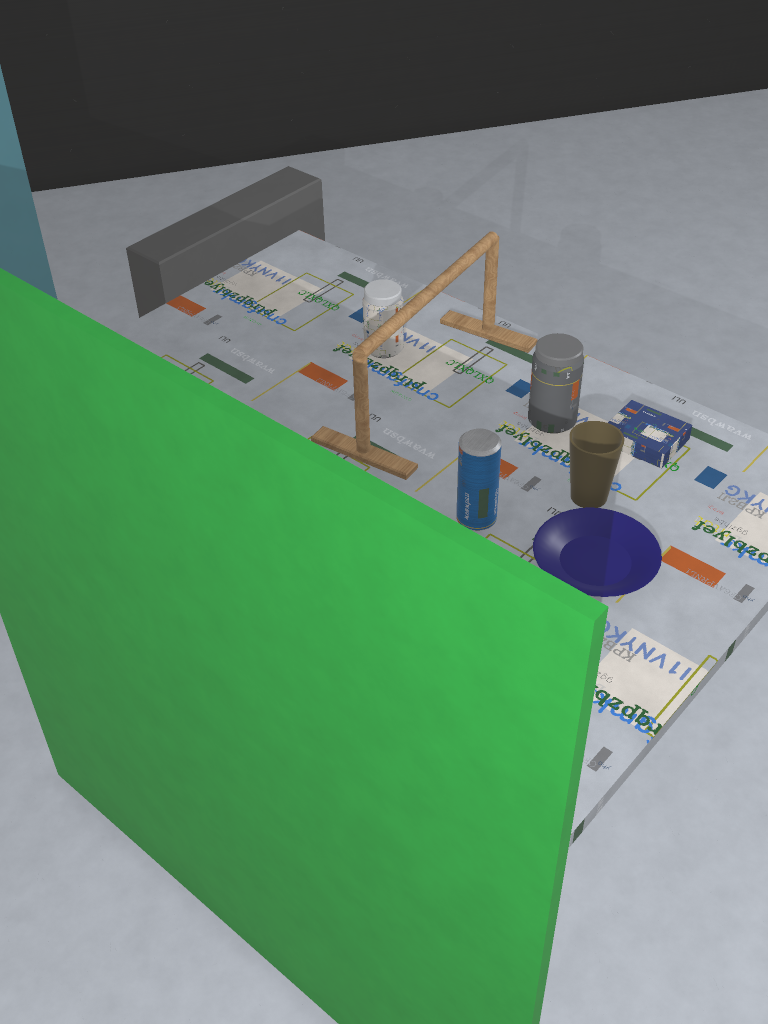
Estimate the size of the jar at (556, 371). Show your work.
True span ~ 14.1 cm
Edges: (552, 432), (560, 333)
Span in the image = sqrt((560 - 552)**2 + (432 - 333)**2) = 99 px
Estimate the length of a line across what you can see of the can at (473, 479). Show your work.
True span ~ 5.0 cm
Edges: (458, 478), (498, 481)
Span in the image = sqrt((498 - 458)**2 + (481 - 478)**2) = 40 px
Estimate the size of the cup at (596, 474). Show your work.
True span ~ 11.3 cm
Edges: (596, 421), (596, 507)
Span in the image = 507 - 421 = 86 px
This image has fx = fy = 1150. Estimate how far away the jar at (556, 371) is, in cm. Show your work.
Distance = focal length * true span / span in the image = 1150 * 14.1 / 99 = 163.8 cm
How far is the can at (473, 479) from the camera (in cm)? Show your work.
Distance = focal length * true span / span in the image = 1150 * 5.0 / 40 = 143.8 cm
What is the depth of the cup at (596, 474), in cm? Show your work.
Distance = focal length * true span / span in the image = 1150 * 11.3 / 86 = 151.1 cm
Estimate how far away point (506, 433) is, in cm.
164.6
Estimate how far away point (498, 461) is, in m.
1.429
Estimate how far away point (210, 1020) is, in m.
1.911
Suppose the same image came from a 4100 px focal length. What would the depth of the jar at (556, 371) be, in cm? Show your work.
Distance = focal length * true span / span in the image = 4100 * 14.1 / 99 = 583.9 cm
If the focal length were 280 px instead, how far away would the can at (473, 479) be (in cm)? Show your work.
Distance = focal length * true span / span in the image = 280 * 5.0 / 40 = 35.0 cm
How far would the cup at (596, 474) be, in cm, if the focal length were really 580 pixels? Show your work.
Distance = focal length * true span / span in the image = 580 * 11.3 / 86 = 76.2 cm
